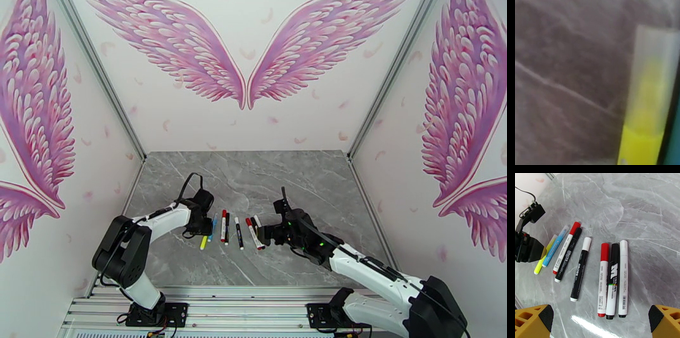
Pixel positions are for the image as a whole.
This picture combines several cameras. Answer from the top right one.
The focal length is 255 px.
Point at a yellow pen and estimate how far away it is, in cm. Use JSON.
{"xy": [634, 161], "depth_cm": 8.7}
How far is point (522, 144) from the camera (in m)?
0.10
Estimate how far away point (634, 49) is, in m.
0.09
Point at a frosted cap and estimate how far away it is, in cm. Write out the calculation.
Position in the image: (654, 64)
Endpoints: (631, 77), (674, 83)
Apparent size = √((674 − 631)² + (83 − 77)²) = 43 px
Physical size ≈ 1.4 cm
Distance from the camera = focal length × physical size / apparent size = 255 × 1.4 / 43 = 8.3 cm
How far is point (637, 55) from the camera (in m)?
0.08
